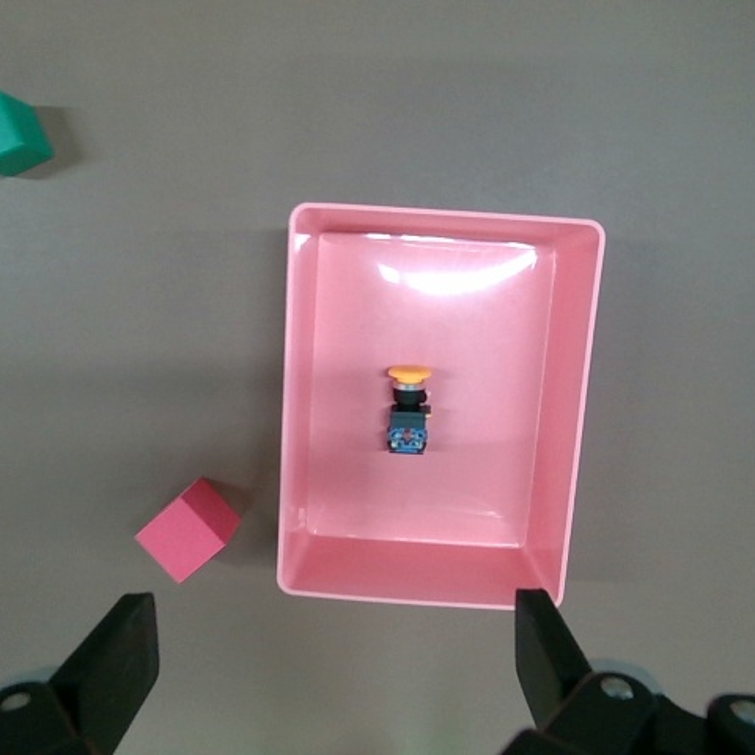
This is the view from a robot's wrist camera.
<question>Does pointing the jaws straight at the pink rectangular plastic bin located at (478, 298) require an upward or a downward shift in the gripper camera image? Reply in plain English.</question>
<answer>It has to go up to point at the pink rectangular plastic bin.</answer>
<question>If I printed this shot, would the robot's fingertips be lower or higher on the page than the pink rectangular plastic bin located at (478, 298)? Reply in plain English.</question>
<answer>In the shot, the robot's fingertips appear lower than the pink rectangular plastic bin located at (478, 298).</answer>
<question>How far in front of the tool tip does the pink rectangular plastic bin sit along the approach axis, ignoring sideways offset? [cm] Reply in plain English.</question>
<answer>About 41.0 cm along the axis.</answer>
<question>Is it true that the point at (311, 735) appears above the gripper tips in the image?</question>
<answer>No.</answer>
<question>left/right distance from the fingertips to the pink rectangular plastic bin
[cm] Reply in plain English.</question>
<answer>Looks like 10.9 cm to the right.</answer>
